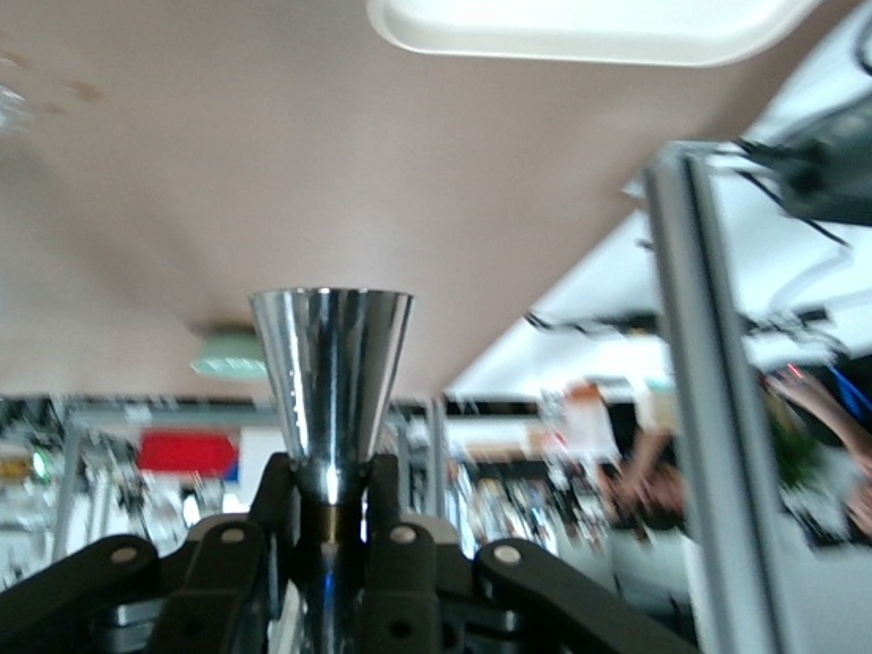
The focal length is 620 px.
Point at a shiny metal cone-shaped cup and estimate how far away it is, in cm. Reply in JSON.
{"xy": [331, 341], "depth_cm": 13.2}
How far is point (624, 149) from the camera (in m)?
0.460
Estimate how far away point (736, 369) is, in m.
0.407
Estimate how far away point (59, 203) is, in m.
0.544
